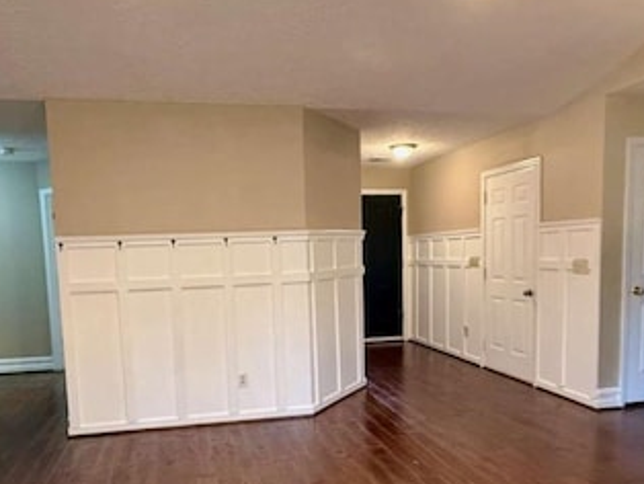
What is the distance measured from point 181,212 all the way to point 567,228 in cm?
311

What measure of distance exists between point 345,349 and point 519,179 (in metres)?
2.30

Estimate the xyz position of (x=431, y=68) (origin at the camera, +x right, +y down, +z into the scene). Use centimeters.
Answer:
(74, -116, 405)

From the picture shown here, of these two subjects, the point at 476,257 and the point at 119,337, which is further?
the point at 476,257

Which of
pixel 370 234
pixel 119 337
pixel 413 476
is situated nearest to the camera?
pixel 413 476

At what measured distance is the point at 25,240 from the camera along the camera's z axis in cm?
618

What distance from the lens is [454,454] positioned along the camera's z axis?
11.2ft

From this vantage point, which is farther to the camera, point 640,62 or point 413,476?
point 640,62

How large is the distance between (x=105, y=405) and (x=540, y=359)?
3712 millimetres

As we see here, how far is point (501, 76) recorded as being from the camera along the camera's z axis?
427 cm

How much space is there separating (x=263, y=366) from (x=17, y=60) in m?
2.60

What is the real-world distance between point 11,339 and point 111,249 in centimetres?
322

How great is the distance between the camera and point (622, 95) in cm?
441

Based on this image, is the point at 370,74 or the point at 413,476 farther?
the point at 370,74

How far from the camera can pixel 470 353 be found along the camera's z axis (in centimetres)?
624

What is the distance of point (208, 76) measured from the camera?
12.6 feet

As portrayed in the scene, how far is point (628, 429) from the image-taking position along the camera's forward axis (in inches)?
154

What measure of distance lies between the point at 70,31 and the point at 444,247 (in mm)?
4786

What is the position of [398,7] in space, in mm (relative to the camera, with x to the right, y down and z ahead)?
(426, -1315, 3393)

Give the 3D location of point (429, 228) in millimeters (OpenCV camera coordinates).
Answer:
(1335, -123, 7192)

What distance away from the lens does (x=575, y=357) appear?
182 inches

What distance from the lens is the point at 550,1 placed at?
3477 mm

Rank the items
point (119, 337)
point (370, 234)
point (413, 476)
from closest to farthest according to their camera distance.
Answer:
point (413, 476), point (119, 337), point (370, 234)
